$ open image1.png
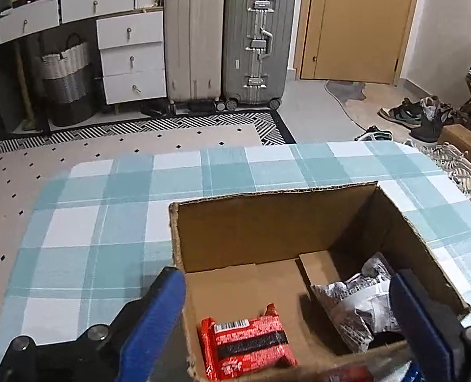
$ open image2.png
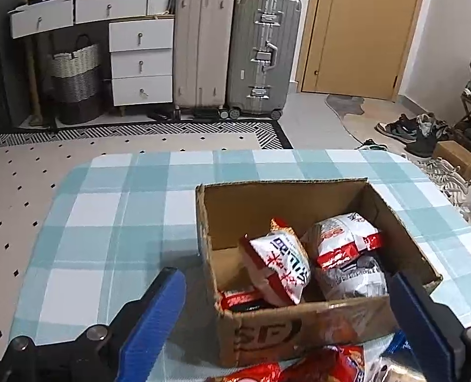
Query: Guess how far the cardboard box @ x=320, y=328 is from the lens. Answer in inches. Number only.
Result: 11.1
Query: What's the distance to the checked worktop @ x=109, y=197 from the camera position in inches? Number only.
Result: 22.5
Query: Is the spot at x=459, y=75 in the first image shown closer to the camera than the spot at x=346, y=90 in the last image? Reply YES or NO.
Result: YES
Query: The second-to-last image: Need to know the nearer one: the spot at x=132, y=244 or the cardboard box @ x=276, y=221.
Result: cardboard box @ x=276, y=221
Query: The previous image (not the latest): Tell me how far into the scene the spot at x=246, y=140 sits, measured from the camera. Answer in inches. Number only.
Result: 74.2
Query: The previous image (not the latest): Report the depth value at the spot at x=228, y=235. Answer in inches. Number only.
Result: 14.2
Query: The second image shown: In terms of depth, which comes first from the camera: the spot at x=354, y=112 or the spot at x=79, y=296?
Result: spot at x=79, y=296
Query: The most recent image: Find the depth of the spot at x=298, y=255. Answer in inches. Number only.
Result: 13.9
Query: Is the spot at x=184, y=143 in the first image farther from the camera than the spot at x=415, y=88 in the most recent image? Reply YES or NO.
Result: NO
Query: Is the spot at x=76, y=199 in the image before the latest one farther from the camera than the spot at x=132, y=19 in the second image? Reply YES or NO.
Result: NO
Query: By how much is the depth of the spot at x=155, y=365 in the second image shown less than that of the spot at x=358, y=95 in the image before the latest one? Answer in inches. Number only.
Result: 91.9
